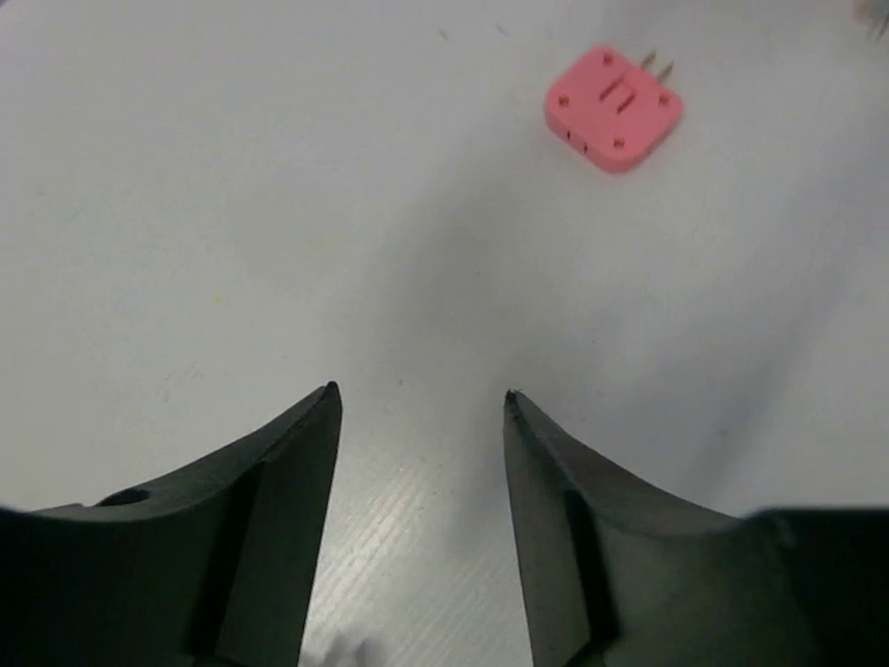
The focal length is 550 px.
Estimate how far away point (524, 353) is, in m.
0.287
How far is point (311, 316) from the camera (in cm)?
30.7
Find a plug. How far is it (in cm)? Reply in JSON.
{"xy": [609, 107], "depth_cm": 29.7}
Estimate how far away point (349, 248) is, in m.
0.314
